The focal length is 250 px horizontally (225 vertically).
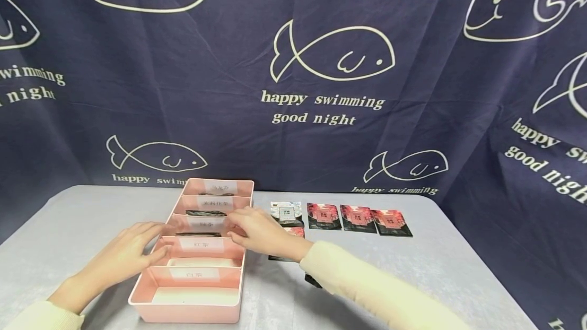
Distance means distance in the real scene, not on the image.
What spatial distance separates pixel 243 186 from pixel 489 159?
55.5 centimetres

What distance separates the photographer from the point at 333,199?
689 mm

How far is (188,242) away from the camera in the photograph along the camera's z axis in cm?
45.9

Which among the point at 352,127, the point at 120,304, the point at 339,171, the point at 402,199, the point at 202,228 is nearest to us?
the point at 120,304

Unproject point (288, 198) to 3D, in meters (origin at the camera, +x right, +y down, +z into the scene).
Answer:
(-0.015, 0.099, 0.674)

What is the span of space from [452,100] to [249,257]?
58.1 cm

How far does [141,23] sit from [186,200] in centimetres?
37.8

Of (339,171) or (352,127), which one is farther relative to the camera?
(339,171)

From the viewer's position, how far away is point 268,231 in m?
0.40

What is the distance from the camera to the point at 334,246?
0.37 m

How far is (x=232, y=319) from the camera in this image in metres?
0.40

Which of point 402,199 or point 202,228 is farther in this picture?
point 402,199

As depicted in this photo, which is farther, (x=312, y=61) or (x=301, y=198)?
(x=301, y=198)

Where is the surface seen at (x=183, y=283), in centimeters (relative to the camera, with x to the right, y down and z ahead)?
(-19.2, 23.1, 42.8)

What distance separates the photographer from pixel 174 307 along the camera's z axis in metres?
0.38

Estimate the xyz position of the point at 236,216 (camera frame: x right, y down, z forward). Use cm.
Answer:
(-9.7, 9.8, 42.1)

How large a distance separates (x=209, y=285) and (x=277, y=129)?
0.36m

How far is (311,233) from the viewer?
575 mm

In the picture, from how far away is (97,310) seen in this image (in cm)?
39.6

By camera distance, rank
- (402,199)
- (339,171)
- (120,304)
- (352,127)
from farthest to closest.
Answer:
(402,199)
(339,171)
(352,127)
(120,304)

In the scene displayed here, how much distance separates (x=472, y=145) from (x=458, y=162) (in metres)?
0.06

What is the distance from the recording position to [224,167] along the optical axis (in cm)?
60.9

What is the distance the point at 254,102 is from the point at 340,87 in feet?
0.57
